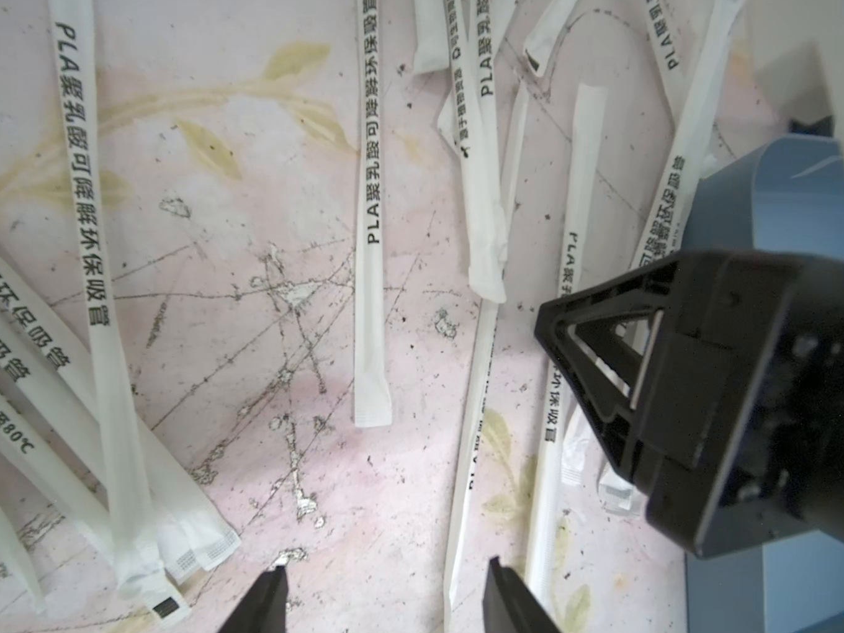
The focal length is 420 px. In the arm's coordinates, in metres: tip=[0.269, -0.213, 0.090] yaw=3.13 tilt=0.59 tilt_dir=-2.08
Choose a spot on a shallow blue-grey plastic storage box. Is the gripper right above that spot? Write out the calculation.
Shallow blue-grey plastic storage box: at (799, 609)
Going straight down, the gripper lands at: (332, 502)
Gap right in the picture ~ 0.283 m
Gap up in the picture ~ -0.086 m
Picture right, in the arm's axes = (cos(yaw), sin(yaw)) = (cos(3.13), sin(3.13)) = (-1.000, 0.012)
Picture up, in the arm's axes = (-sin(yaw), cos(yaw)) = (-0.012, -1.000)
Move = gap right * picture right + gap up * picture up = 0.283 * (-1.000, 0.012) + (-0.086) * (-0.012, -1.000) = (-0.282, 0.089) m
Goal = tip + move = (0.269, -0.213) + (-0.282, 0.089) = (-0.013, -0.124) m
Length of the move = sqrt((-0.282)**2 + 0.089**2) = 0.296 m
Lined up (within 0.02 m)? 0.296 >= 0.02, so no
